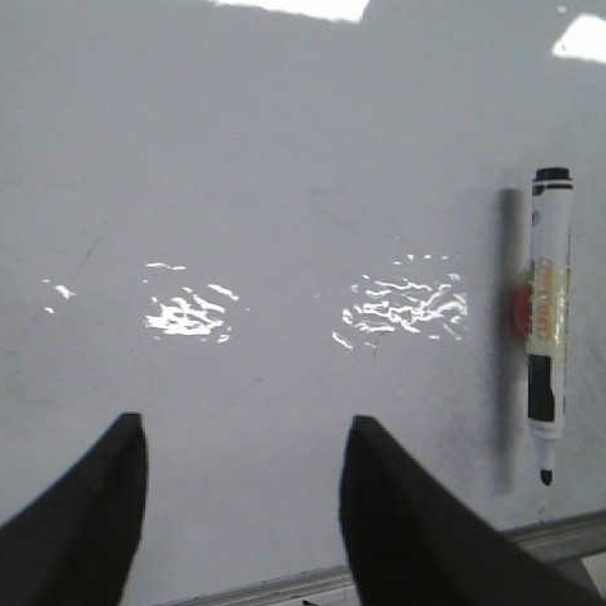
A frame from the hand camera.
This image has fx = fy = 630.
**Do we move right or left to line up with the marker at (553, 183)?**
Right.

